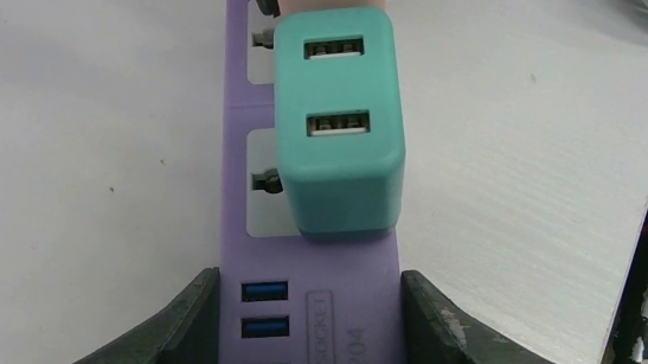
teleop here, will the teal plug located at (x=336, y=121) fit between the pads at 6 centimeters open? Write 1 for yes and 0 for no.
1

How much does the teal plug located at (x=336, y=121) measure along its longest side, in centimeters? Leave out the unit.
5.1

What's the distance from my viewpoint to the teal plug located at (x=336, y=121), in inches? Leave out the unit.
4.1

